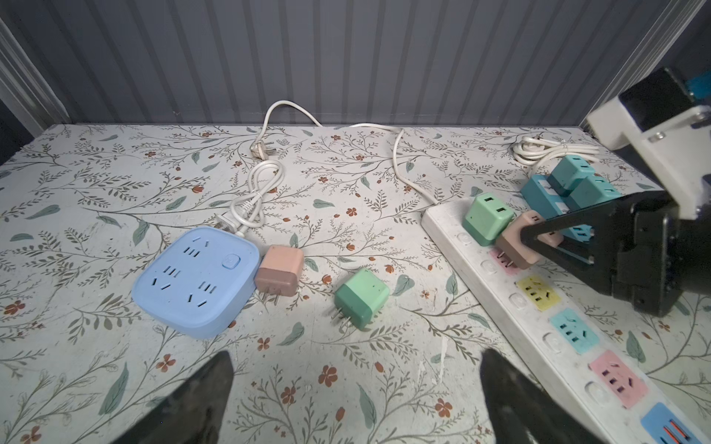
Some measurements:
Nudge the loose green plug located at x=360, y=298 a little rightward in the picture: are the blue square socket block located at x=197, y=278 and the loose green plug located at x=360, y=298 then further apart or closer together?
Further apart.
Going sideways from the left border of the picture to the blue square socket block located at x=197, y=278, would the path cross the loose green plug located at x=360, y=298's horizontal position?
No.
